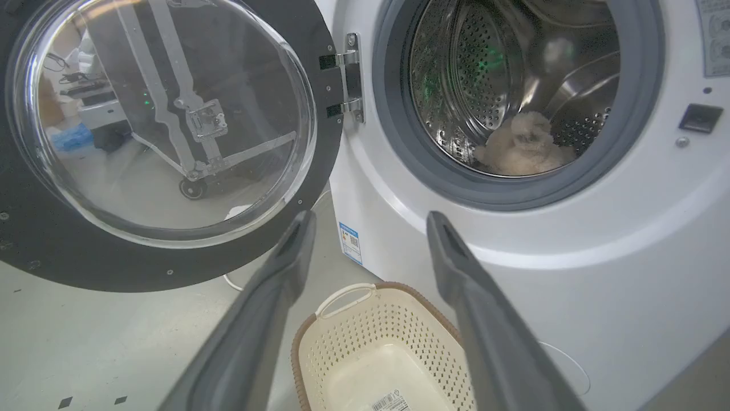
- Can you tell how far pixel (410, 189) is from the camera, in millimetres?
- I'd say 494 mm.
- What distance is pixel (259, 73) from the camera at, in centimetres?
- The depth is 37.3 cm.
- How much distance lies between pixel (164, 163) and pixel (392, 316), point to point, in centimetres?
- 45.6 cm or so.
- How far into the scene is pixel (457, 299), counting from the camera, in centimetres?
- Approximately 8.1 cm.
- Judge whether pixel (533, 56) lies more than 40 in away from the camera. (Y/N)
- N
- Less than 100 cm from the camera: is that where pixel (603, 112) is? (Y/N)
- Y
